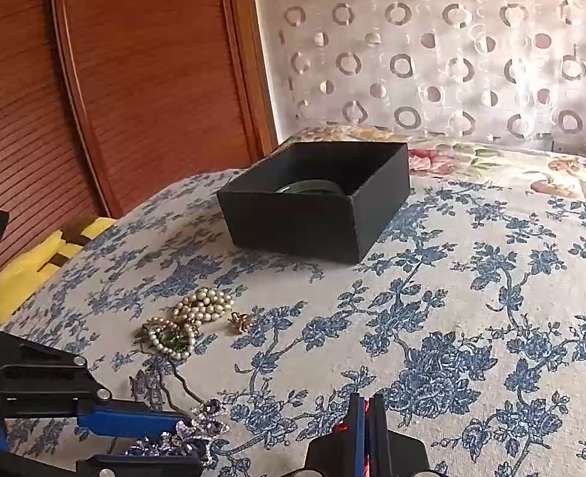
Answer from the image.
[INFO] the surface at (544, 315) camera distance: 19 cm
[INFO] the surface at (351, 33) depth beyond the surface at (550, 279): 177 cm
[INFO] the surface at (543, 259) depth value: 24 cm
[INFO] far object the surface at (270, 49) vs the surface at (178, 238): the surface at (270, 49)
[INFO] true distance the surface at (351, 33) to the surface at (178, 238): 205 cm
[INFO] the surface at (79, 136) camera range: 91 cm
